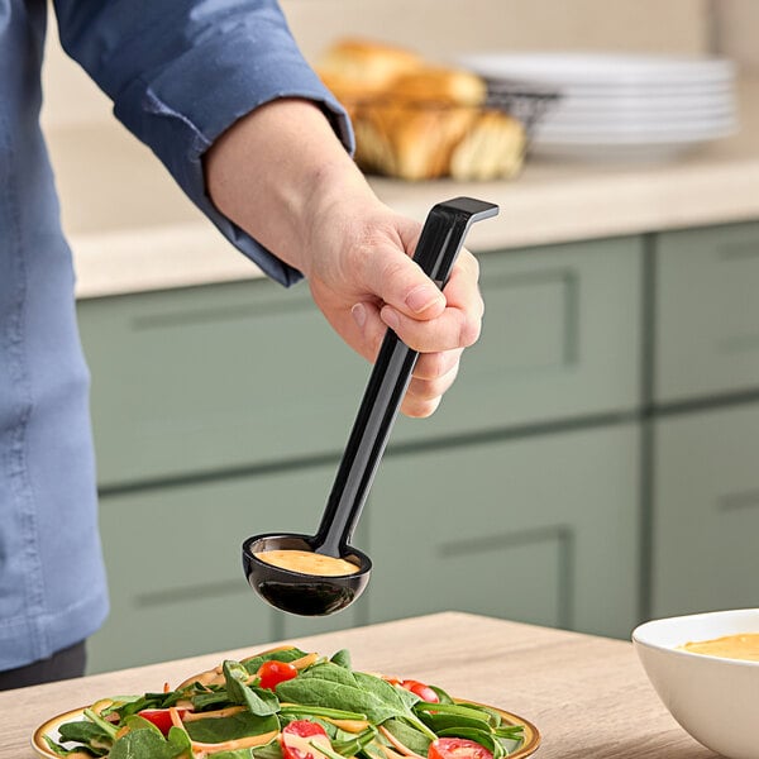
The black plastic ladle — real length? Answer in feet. roughly 0.8 ft
